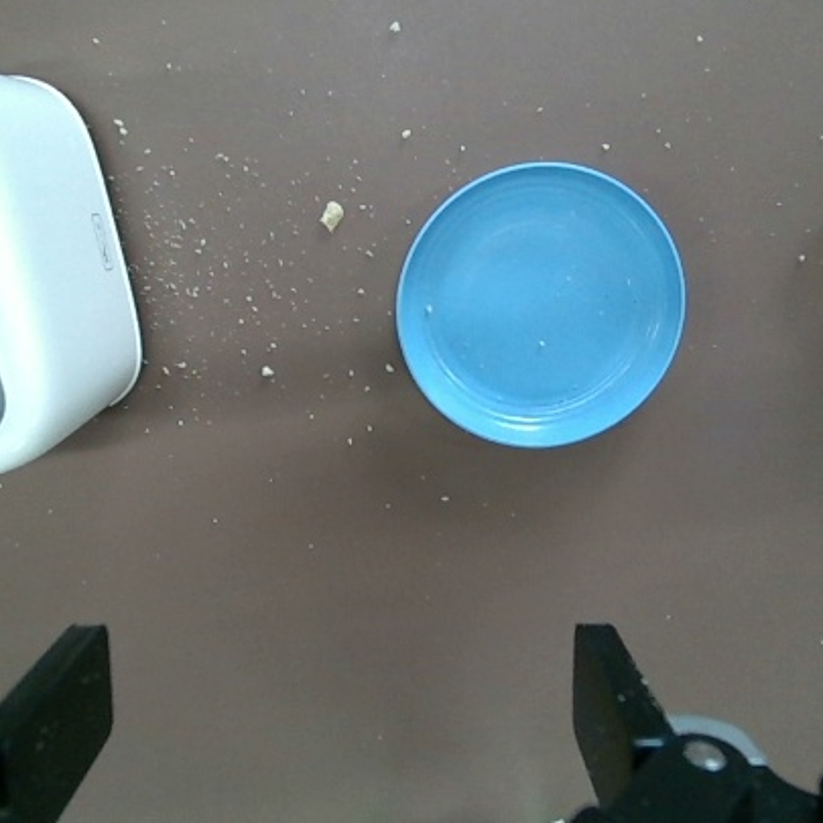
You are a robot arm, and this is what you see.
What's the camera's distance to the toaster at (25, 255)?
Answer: Roughly 40.8 cm.
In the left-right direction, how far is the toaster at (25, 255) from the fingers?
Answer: Probably 18.3 cm left.
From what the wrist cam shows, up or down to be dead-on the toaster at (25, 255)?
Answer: Up, as the camera sees it.
